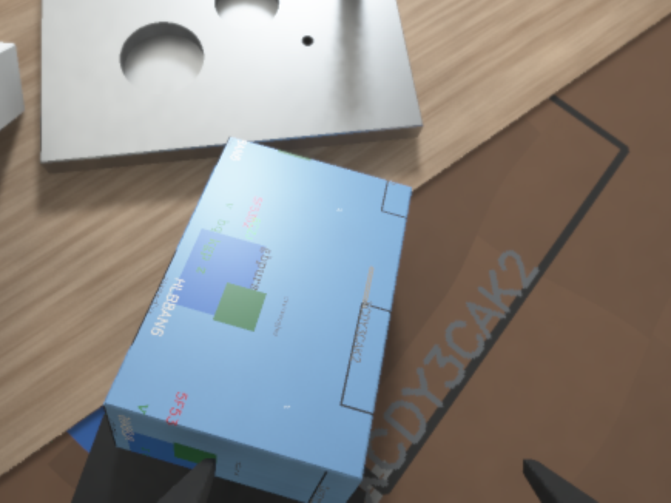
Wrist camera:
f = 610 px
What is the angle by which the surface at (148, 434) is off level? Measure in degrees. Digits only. 70
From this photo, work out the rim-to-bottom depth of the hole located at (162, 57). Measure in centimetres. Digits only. 0.7
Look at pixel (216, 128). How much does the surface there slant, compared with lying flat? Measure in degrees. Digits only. 0
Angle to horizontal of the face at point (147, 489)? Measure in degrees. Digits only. 0
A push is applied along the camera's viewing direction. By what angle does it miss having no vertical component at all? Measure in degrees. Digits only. 74
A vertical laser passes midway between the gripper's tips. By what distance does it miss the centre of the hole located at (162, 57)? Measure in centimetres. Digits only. 14.9
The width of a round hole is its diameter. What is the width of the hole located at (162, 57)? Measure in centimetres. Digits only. 3.0
